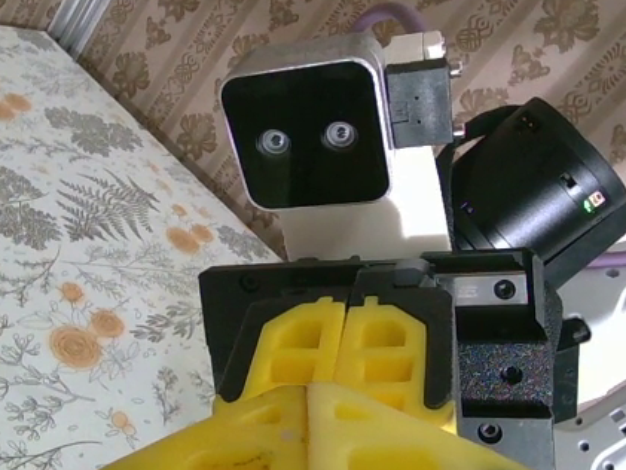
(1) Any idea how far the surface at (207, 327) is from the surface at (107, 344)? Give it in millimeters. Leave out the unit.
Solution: 309
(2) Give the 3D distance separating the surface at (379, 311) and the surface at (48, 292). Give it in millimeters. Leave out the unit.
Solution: 385
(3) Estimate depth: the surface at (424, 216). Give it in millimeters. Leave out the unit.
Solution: 175
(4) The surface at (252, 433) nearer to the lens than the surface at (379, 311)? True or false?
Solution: true
